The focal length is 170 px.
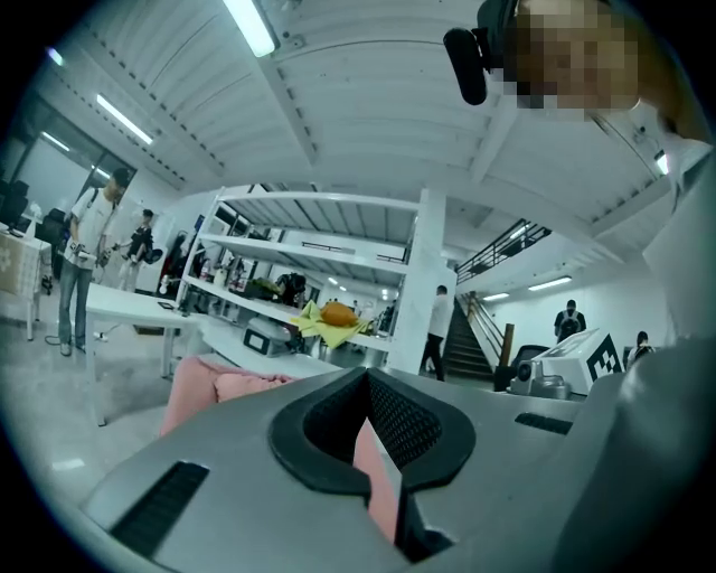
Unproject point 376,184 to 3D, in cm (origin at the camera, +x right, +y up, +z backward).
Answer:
(15.0, 116.1, -176.5)

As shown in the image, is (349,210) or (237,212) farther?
(237,212)

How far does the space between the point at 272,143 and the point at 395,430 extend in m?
2.69

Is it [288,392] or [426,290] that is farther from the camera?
[426,290]

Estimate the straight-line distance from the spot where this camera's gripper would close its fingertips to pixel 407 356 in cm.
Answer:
124.0

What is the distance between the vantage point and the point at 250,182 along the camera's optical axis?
216.4 cm

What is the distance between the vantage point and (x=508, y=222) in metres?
3.16

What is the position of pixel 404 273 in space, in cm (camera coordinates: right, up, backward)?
(21.9, 6.3, -88.4)

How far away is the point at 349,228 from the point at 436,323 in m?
2.50

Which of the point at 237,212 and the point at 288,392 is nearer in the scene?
the point at 288,392

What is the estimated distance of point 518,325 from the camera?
128.43 inches

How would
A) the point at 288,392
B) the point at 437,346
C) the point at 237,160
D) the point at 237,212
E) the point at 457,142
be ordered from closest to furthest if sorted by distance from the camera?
1. the point at 288,392
2. the point at 457,142
3. the point at 237,212
4. the point at 237,160
5. the point at 437,346

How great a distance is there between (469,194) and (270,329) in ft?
7.37

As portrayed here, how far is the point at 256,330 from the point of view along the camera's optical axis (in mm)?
1106

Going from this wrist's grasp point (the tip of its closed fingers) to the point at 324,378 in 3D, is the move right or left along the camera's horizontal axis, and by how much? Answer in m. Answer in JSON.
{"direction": "left", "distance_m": 0.031}

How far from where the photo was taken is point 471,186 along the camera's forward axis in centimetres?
147.8

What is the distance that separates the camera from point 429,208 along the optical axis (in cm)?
144.2

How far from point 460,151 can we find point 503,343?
3.50 m

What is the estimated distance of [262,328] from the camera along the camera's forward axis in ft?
3.67

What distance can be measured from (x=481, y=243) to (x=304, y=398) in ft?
19.01

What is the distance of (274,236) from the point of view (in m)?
6.21

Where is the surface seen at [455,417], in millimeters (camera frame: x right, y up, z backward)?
(35, -50, -50)

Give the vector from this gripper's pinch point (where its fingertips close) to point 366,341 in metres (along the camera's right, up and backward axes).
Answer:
(0.008, -0.234, -0.725)

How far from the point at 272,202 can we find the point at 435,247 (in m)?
1.43

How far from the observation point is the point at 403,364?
1196 mm

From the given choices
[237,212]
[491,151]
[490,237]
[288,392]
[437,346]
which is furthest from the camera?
[490,237]

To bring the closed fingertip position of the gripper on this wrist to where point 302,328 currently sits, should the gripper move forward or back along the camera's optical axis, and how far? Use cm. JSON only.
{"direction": "forward", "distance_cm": 76.1}
